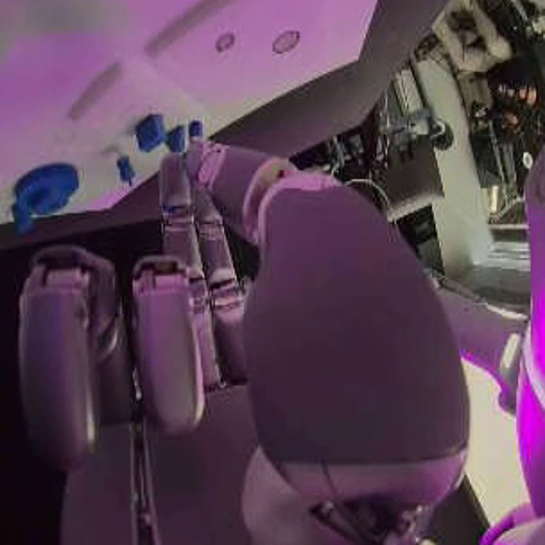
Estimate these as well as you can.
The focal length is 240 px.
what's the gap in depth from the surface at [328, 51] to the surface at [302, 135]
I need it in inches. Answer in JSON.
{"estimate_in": 10.8}
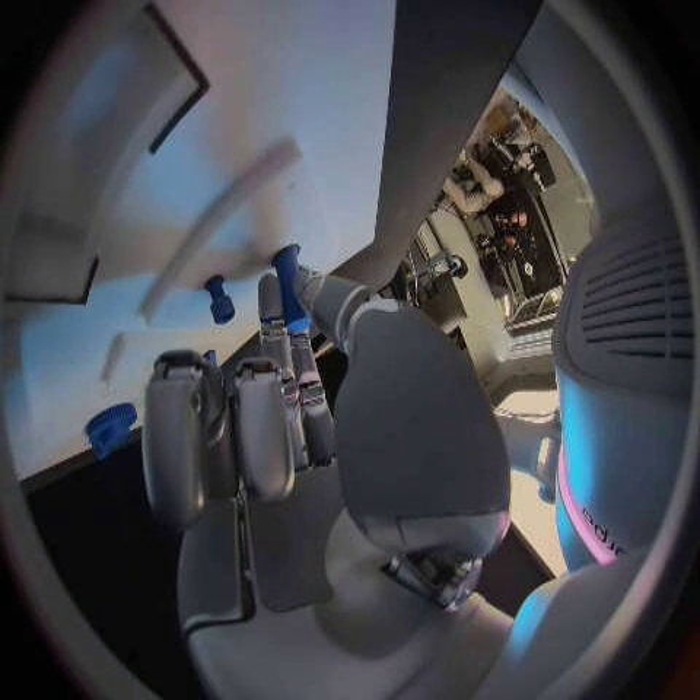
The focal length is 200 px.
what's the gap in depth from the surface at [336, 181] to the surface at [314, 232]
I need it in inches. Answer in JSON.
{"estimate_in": 1.3}
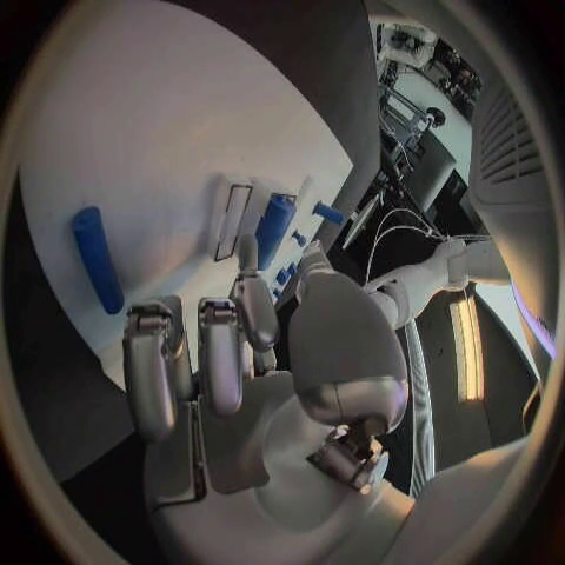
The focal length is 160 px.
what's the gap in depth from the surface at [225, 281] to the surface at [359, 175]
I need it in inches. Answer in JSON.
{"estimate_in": 7.0}
